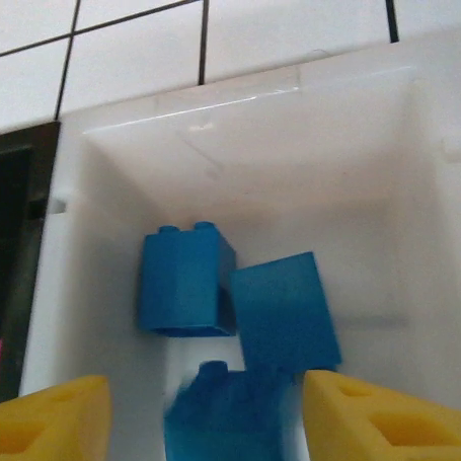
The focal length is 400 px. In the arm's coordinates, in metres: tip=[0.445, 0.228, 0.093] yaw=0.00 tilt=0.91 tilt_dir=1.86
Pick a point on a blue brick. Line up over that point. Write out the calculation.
Blue brick: at (226, 438)
Spot straight below the gripper: (242, 399)
Gap right in the picture: about -0.004 m
Gap up in the picture: about -0.011 m
Picture right, in the arm's axes = (cos(yaw), sin(yaw)) = (cos(0.00), sin(0.00)) = (1.000, 0.000)
Picture up, in the arm's axes = (-sin(yaw), cos(yaw)) = (0.000, 1.000)
Move = gap right * picture right + gap up * picture up = -0.004 * (1.000, 0.000) + (-0.011) * (0.000, 1.000) = (-0.004, -0.011) m
Goal = tip + move = (0.445, 0.228) + (-0.004, -0.011) = (0.441, 0.217) m
Length of the move = sqrt((-0.004)^2 + (-0.011)^2) = 0.012 m
Lined up before moving (within 0.02 m)? 0.012 < 0.02, so yes
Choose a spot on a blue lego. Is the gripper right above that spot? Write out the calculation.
Blue lego: at (284, 323)
Spot straight below the gripper: (242, 399)
Gap right in the picture: about 0.014 m
Gap up in the picture: about 0.024 m
Picture right, in the arm's axes = (cos(yaw), sin(yaw)) = (cos(0.00), sin(0.00)) = (1.000, 0.000)
Picture up, in the arm's axes = (-sin(yaw), cos(yaw)) = (0.000, 1.000)
Move = gap right * picture right + gap up * picture up = 0.014 * (1.000, 0.000) + 0.024 * (0.000, 1.000) = (0.014, 0.024) m
Goal = tip + move = (0.445, 0.228) + (0.014, 0.024) = (0.459, 0.252) m
Length of the move = sqrt(0.014^2 + 0.024^2) = 0.028 m
Lined up (within 0.02 m)? 0.028 >= 0.02, so no
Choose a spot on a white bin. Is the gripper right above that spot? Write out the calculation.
White bin: at (344, 157)
Spot straight below the gripper: (242, 399)
Gap right in the picture: about 0.041 m
Gap up in the picture: about 0.072 m
Picture right, in the arm's axes = (cos(yaw), sin(yaw)) = (cos(0.00), sin(0.00)) = (1.000, 0.000)
Picture up, in the arm's axes = (-sin(yaw), cos(yaw)) = (0.000, 1.000)
Move = gap right * picture right + gap up * picture up = 0.041 * (1.000, 0.000) + 0.072 * (0.000, 1.000) = (0.041, 0.072) m
Goal = tip + move = (0.445, 0.228) + (0.041, 0.072) = (0.486, 0.300) m
Length of the move = sqrt(0.041^2 + 0.072^2) = 0.083 m
Lined up (within 0.02 m)? 0.083 >= 0.02, so no
